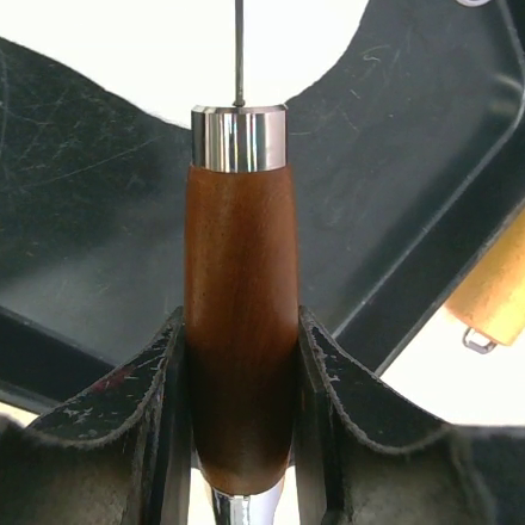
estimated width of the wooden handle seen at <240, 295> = 2.5 cm
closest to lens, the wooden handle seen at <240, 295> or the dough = The wooden handle
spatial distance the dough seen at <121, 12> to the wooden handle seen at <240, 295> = 8.4 cm
